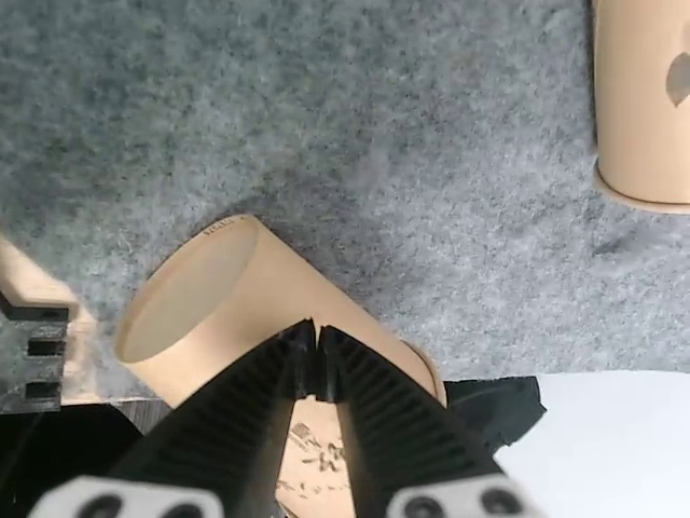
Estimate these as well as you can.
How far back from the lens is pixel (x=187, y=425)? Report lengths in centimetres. Estimated at 9.0cm.
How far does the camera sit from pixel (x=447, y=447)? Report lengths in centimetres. Close to 8.9cm.
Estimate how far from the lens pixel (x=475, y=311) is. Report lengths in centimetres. Approximately 23.5cm.
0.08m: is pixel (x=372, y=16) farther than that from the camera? Yep
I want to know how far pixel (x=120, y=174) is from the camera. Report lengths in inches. Estimated at 5.4in.
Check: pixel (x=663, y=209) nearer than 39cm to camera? Yep
